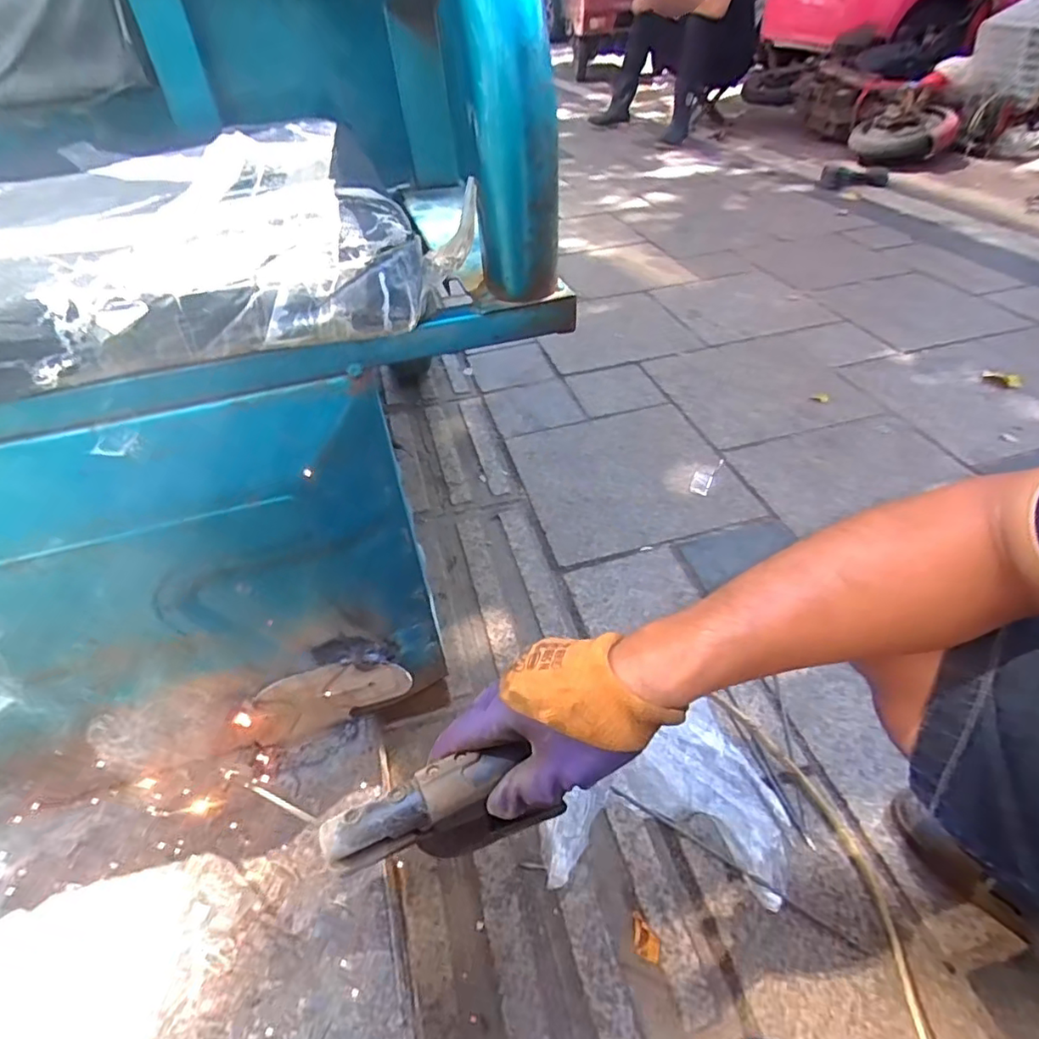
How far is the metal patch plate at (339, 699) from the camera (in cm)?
47.3
